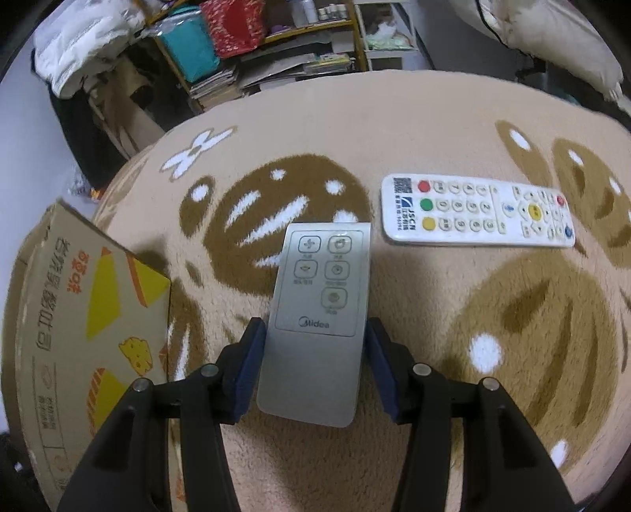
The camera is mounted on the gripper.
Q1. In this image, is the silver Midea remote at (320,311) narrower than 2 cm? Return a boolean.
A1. False

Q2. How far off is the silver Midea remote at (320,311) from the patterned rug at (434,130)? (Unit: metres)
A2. 0.17 m

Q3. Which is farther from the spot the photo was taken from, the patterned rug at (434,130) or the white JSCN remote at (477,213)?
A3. The patterned rug

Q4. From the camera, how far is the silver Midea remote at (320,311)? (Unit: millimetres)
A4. 114 mm

